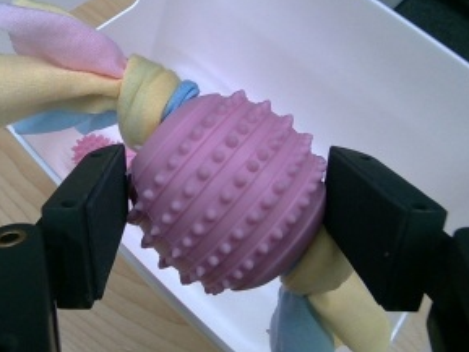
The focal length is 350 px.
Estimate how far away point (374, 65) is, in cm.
21.7
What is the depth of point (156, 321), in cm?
24.9
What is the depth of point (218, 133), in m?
0.090
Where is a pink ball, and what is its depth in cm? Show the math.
Location: (228, 171)
Endpoints: (152, 136), (304, 250)
Size in pixels = sqrt((304 - 152)^2 + (250 - 136)^2) = 190 px
Actual size ≈ 4.9 cm
Distance from the camera = focal length * actual size / size in pixels = 350 * 4.9 / 190 = 9.0 cm
